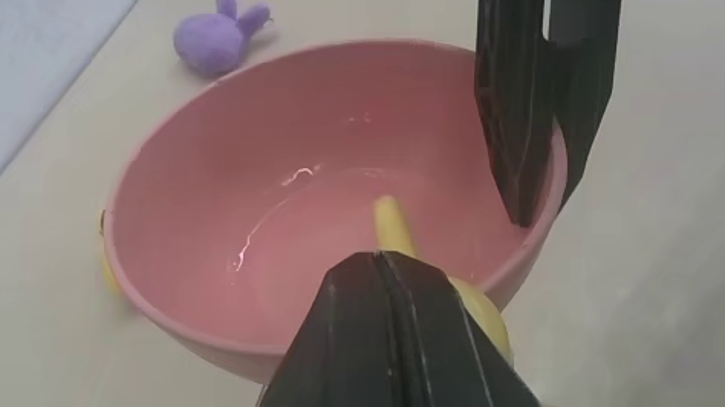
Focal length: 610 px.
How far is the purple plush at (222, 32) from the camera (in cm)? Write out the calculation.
True size ≈ 6.0 cm
Edge pixels: (195, 15), (246, 48)
Apparent size = √((246 − 195)² + (48 − 15)²) = 61 px
Distance from the camera = focal length × true size ÷ apparent size = 610 × 6.0 ÷ 61 = 60.0 cm
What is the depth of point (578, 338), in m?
0.306
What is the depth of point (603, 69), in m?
0.154
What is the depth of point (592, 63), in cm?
15.4
